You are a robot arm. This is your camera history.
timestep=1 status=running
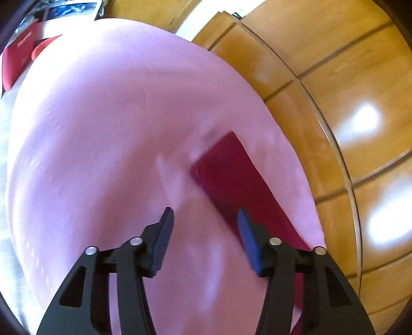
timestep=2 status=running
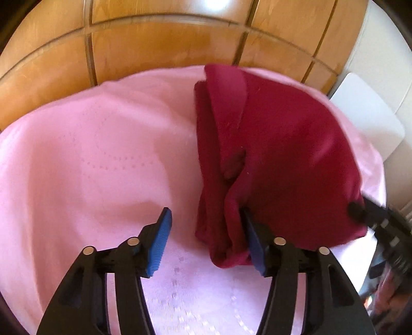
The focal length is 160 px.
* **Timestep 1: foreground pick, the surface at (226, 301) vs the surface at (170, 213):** the surface at (170, 213)
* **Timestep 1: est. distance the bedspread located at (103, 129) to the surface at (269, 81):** 52.5 cm
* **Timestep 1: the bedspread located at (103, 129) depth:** 13.9 cm
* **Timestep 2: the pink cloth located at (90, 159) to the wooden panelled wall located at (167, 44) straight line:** 32.1 cm
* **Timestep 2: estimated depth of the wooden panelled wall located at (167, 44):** 27.9 cm
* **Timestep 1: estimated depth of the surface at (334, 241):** 39.4 cm
